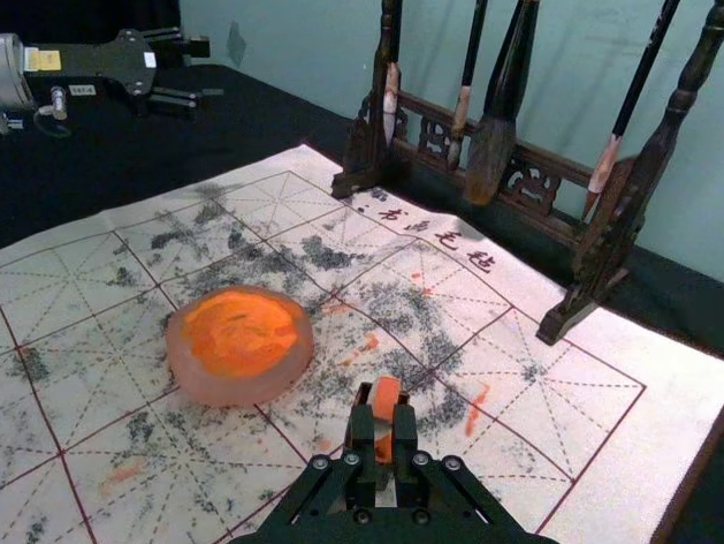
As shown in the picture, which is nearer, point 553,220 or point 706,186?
point 553,220

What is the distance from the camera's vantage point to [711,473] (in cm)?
24.5

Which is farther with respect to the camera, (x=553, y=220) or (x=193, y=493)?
(x=553, y=220)

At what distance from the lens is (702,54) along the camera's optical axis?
0.746 feet

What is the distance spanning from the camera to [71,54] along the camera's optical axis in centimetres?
36.3

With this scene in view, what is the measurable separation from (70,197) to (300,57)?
38.7 cm

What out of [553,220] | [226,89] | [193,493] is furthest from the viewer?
[226,89]

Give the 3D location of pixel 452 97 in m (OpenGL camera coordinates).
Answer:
(0.102, 0.195, -0.506)

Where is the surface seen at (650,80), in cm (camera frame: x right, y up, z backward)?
(23.4, 15.5, -36.4)

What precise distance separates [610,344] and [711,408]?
66mm

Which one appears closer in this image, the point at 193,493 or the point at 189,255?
the point at 193,493

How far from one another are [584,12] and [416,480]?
412mm

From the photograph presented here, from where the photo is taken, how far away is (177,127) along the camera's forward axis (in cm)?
60.1

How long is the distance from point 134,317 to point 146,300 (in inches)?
0.76

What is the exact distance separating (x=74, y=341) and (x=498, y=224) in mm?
360

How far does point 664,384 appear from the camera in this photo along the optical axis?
288 mm

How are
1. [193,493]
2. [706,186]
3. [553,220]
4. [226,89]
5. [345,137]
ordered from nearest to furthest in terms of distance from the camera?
[193,493]
[553,220]
[706,186]
[345,137]
[226,89]

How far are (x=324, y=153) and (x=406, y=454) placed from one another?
0.46 m

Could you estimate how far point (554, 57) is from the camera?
1.345 feet

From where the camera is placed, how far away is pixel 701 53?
0.23 m

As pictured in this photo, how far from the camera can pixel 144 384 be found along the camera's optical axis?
284 mm

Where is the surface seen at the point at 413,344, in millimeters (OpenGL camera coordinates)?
(35, -49, -309)

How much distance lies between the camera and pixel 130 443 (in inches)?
9.91
